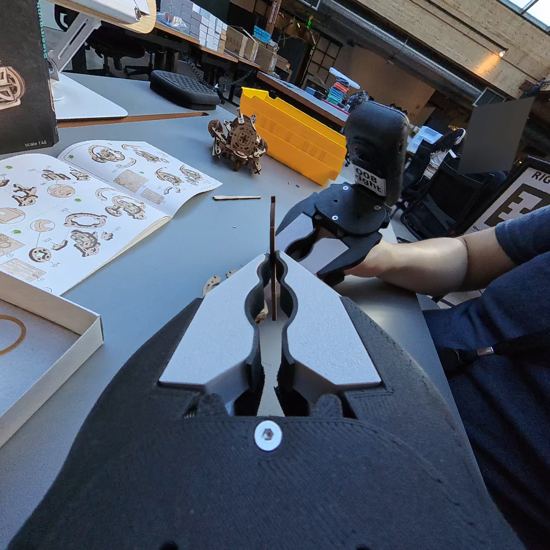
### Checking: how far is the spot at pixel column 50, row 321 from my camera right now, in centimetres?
about 15.0 centimetres

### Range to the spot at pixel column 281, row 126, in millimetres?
about 549 millimetres

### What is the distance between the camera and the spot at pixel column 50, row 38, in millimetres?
about 2773 millimetres

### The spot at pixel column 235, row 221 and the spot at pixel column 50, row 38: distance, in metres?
about 4.541 metres

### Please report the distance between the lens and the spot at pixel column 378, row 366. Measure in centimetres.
about 6.9 centimetres

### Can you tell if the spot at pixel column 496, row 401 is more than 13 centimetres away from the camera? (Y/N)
Y

